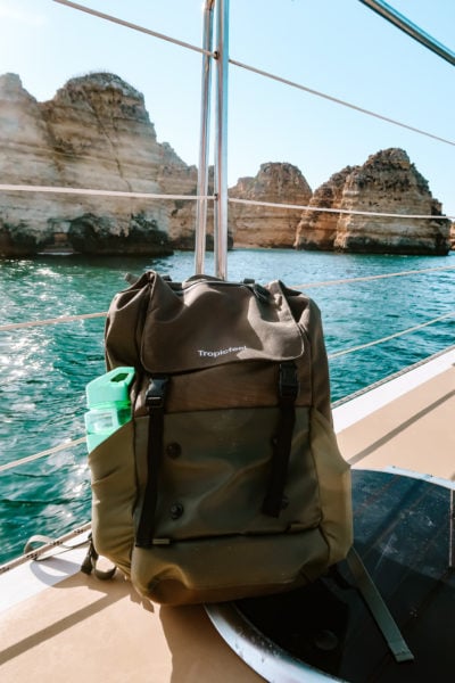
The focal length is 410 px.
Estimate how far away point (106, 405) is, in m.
0.561
